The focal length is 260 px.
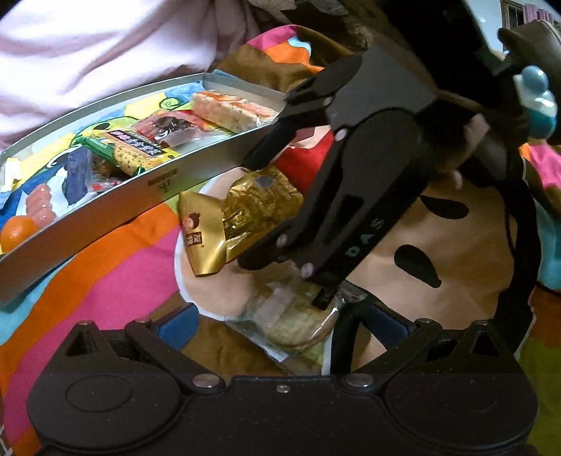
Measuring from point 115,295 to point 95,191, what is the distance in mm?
82

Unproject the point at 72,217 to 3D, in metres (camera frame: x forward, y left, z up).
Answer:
(0.126, 0.135, 0.015)

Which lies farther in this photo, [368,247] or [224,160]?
[224,160]

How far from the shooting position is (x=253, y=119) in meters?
0.24

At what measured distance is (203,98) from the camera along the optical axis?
26.8 centimetres

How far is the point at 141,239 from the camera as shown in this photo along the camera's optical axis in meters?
0.16

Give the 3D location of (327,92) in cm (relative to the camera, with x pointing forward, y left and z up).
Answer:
(15.0, -2.9, 9.7)

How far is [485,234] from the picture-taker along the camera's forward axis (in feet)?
0.57

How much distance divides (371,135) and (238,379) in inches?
4.32

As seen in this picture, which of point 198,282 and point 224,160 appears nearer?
point 198,282

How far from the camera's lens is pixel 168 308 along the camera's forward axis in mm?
142

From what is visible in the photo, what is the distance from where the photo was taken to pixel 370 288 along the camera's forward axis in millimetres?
180

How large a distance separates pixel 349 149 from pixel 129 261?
0.482 feet

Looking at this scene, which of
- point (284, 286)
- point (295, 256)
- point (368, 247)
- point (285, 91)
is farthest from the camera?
point (285, 91)

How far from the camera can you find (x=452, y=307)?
0.16 m

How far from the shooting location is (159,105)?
0.32 metres

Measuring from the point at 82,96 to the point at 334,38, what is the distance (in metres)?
0.46
